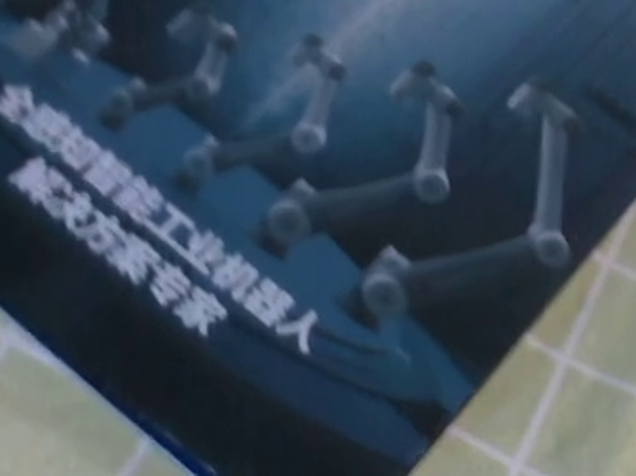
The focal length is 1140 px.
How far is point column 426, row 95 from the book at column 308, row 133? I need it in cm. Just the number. 4.5
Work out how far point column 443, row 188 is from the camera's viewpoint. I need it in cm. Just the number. 37.2
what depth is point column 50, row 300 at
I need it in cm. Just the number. 33.5
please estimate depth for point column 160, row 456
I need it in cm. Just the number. 31.7
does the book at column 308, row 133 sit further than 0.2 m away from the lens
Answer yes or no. Yes
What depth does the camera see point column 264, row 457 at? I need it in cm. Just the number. 31.9
